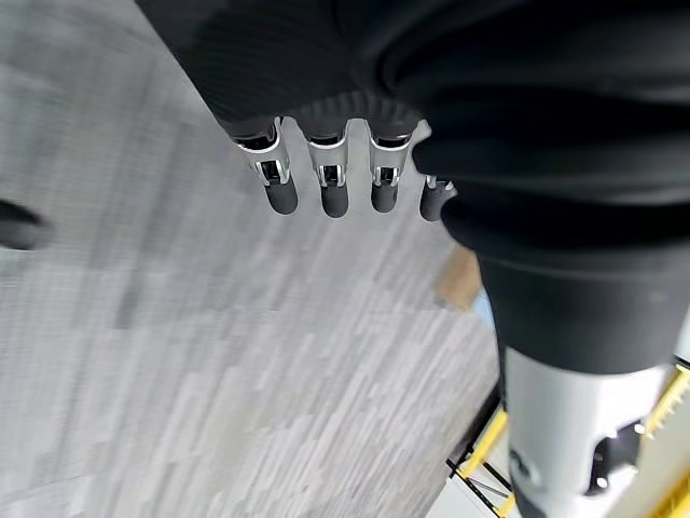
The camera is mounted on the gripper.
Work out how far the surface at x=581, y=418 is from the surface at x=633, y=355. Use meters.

About 0.015 meters

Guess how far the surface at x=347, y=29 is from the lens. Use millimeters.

About 62 millimeters

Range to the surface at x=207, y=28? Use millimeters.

About 68 millimeters

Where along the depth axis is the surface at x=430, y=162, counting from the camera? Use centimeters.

About 6.9 centimeters

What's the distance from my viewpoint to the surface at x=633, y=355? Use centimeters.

About 5.5 centimeters

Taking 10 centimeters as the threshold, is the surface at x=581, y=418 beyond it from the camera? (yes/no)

No

